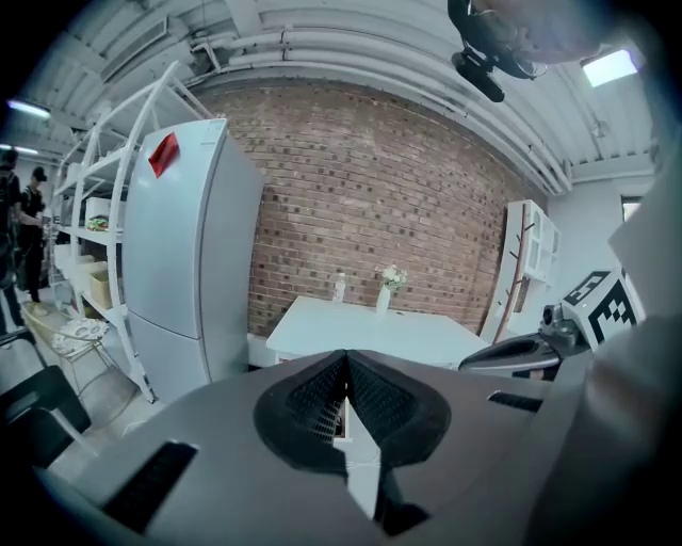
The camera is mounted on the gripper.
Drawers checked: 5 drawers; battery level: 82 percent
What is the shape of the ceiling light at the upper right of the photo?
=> Roughly rectangular
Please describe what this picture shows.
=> A wide-angle view over a dark gripper shows a room with a brick wall, a tall refrigerator, white shelving, a white table with flowers in a vase, and people standing at the far left.
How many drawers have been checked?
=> The number of drawers checked is 5.
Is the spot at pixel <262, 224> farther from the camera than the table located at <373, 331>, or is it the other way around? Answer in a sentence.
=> Of the spot at pixel <262, 224> and the table located at <373, 331>, the one farther from the camera is the spot at pixel <262, 224>.
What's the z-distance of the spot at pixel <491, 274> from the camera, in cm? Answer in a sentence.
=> The photo places the spot at pixel <491, 274> at a depth of 123.0 cm.
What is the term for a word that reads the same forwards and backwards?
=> A palindrome
